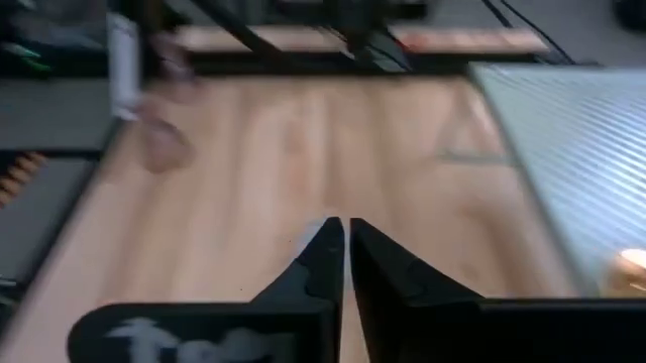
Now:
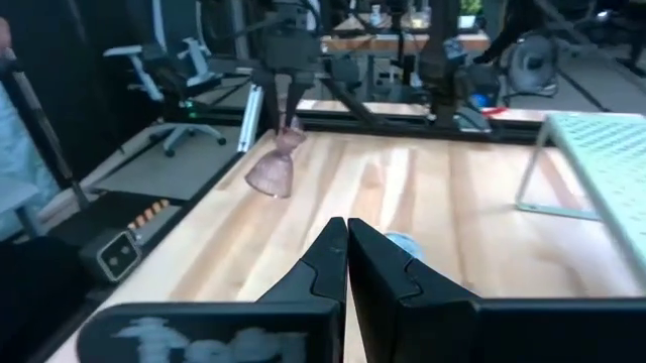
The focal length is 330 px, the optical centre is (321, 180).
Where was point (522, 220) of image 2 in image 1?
[446, 173]
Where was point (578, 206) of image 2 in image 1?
[492, 150]
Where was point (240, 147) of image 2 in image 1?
[118, 112]
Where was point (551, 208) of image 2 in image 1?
[471, 157]
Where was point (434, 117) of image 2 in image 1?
[353, 56]
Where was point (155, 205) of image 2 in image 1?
[24, 161]
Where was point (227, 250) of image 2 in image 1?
[132, 269]
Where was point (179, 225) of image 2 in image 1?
[56, 244]
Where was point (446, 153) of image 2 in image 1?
[366, 97]
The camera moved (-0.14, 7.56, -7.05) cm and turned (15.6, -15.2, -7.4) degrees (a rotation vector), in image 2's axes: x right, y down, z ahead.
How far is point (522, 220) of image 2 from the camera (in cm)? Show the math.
Match in image 1: (446, 173)
Lens distortion: small
Without the rotation = (446, 173) rotated by (-15.6, 15.2, 7.4) degrees = (562, 298)
Disparity in y = 298 - 220 = 78 px
Pixels from centre = 298 - 180 = 118 px
Depth = (focal length * move down - pixels from centre * move ahead) / disparity = (330 * 7.56 - 118 * (-7.05)) / 78 = (2494.8 - (-831.9)) / 78 = 3326.7 / 78 = 42.6 cm
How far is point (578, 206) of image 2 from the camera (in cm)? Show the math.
Match in image 1: (492, 150)
Lens distortion: small
Without the rotation = (492, 150) rotated by (-15.6, 15.2, 7.4) degrees = (628, 279)
Disparity in y = 279 - 206 = 73 px
Pixels from centre = 279 - 180 = 99 px
Depth = (focal length * move down - pixels from centre * move ahead) / disparity = (330 * 7.56 - 99 * (-7.05)) / 73 = (2494.8 - (-697.95)) / 73 = 3192.75 / 73 = 43.7 cm
